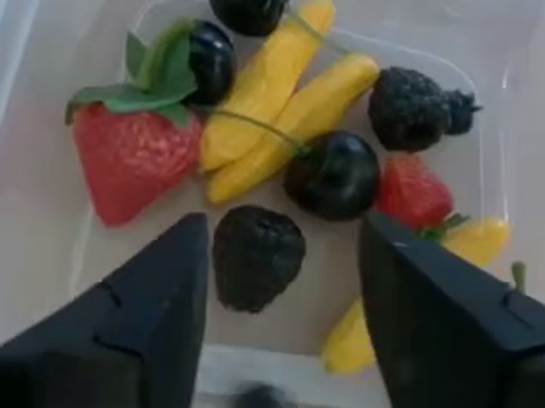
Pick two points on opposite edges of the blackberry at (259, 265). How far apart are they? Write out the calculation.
Physical span ≈ 2.5 cm
Opposite edges: (259, 207), (259, 310)
Span in pixels = 310 - 207 = 103 px
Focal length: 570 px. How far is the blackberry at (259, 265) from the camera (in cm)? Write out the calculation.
Depth = focal length * physical span / span in pixels = 570 * 2.5 / 103 = 13.8 cm
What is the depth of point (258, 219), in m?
0.137
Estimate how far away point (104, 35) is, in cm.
16.2
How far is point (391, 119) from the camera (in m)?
0.155
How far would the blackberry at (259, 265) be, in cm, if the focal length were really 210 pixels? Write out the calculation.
Depth = focal length * physical span / span in pixels = 210 * 2.5 / 103 = 5.1 cm
